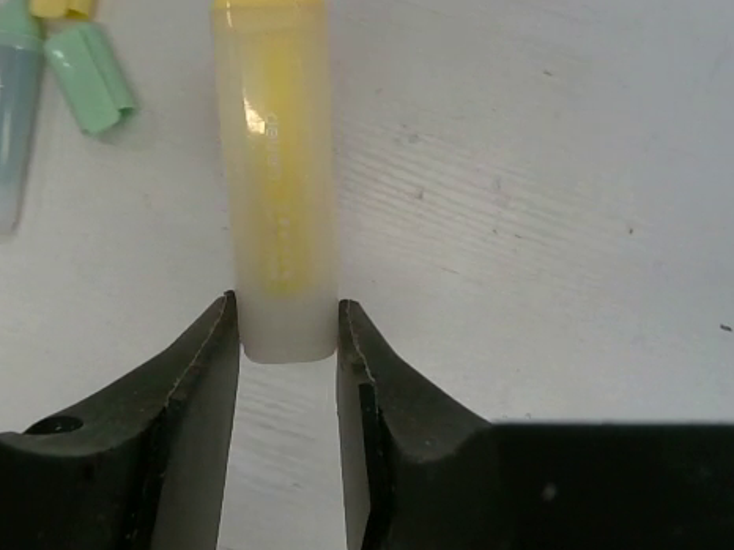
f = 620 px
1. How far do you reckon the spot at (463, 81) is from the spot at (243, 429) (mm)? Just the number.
162
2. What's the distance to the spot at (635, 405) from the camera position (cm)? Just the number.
24.8
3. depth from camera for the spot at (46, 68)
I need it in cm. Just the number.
23.5
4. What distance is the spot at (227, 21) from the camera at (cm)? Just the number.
11.9
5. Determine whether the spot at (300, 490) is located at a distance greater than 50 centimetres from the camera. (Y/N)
N
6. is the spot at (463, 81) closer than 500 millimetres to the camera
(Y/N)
Y
